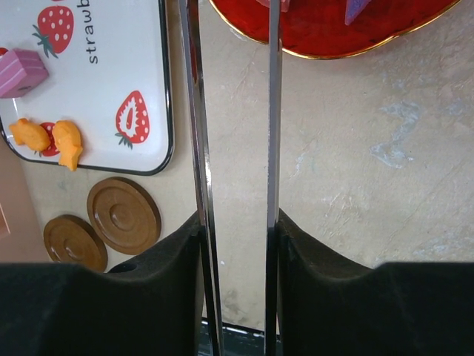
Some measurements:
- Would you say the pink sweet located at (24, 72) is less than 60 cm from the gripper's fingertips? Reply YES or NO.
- YES
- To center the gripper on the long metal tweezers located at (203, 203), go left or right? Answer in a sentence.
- To bring the tool in line with the long metal tweezers located at (203, 203), nudge it left.
